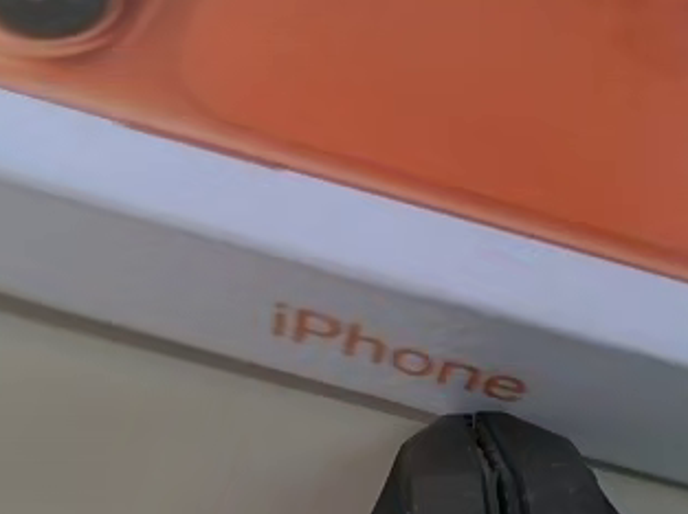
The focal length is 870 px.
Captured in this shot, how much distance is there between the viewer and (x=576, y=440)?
0.300 ft

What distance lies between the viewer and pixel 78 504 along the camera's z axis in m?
0.094

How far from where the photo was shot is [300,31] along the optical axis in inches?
3.70

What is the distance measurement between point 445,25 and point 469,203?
2.4cm

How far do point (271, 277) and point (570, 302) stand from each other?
0.028 metres

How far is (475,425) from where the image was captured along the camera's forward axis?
0.286 feet

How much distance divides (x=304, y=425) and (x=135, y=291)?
2.5 cm

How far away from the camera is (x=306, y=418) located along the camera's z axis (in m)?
0.101

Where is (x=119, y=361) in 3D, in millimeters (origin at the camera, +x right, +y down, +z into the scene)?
(-26, 12, 102)

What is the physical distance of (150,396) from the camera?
102 millimetres

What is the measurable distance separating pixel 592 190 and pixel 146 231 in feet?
0.143

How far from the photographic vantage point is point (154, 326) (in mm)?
93

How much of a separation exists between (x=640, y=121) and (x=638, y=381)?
29mm

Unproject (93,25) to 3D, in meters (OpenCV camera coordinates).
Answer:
(-0.025, -0.023, 0.091)

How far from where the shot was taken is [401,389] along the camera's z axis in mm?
92

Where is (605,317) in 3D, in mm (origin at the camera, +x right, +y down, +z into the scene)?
(24, 6, 79)

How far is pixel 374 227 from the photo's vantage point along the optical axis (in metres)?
0.081
